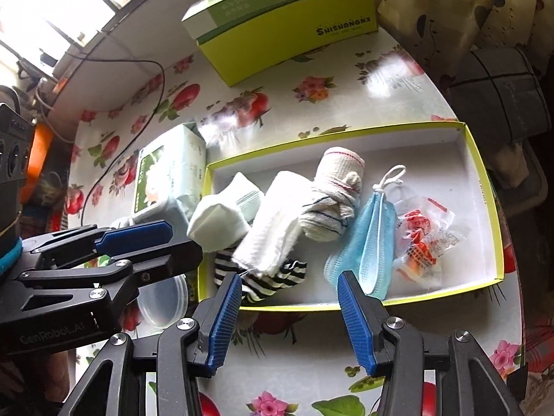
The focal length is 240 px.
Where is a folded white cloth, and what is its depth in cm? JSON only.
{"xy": [273, 228], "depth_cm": 20.6}
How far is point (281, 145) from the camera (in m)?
0.23
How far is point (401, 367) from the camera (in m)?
0.06
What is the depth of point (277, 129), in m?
0.28
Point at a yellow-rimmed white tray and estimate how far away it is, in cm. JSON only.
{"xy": [474, 155], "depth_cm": 16.8}
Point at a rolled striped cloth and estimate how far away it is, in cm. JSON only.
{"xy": [335, 192], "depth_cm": 18.3}
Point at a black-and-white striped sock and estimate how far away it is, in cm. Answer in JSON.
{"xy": [273, 280], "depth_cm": 20.0}
